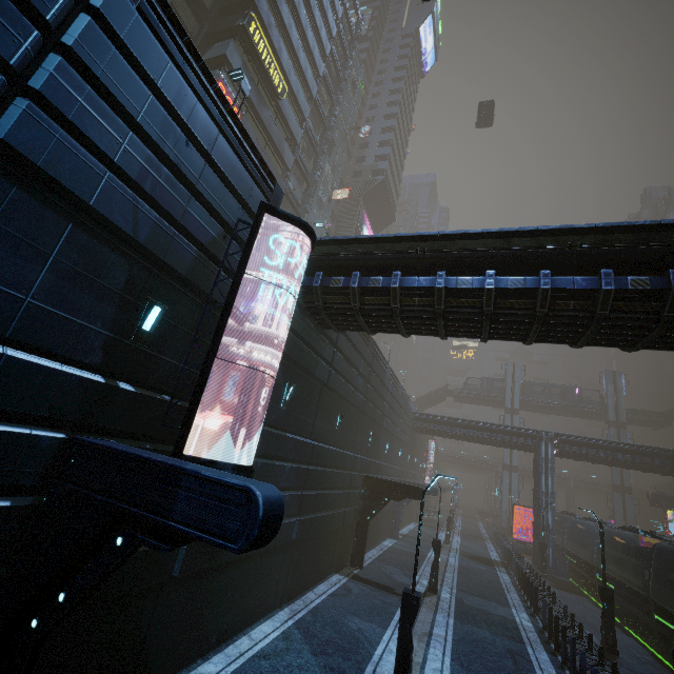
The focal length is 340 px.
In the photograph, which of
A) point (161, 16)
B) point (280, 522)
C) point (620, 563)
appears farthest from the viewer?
point (620, 563)

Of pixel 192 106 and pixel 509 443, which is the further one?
pixel 509 443

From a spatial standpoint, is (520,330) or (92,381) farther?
(520,330)

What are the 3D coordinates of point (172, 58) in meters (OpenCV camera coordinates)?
(-3.47, -5.86, 7.09)

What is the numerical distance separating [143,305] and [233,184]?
3.82 meters

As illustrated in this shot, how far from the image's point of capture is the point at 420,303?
10.3m

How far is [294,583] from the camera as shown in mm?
13344

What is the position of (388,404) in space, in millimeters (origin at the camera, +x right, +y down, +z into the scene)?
(3964, 5272, 26156)

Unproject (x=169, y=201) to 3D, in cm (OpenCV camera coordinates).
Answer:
(-332, -267, 665)

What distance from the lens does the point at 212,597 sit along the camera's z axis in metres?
8.91

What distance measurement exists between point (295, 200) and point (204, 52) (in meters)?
12.6

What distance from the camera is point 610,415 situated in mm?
51125

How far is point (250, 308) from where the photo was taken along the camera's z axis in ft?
30.3

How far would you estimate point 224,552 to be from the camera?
8938 mm

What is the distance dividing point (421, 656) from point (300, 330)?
37.9 ft

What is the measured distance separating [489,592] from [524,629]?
15.9 feet

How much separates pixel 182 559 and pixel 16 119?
8516mm

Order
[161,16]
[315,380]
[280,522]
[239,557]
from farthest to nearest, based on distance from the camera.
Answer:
[315,380], [239,557], [161,16], [280,522]

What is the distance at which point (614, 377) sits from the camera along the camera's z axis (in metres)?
52.7

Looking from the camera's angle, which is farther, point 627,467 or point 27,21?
point 627,467

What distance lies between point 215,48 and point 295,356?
22.4 meters

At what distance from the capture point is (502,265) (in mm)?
9469

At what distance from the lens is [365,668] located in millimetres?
9844
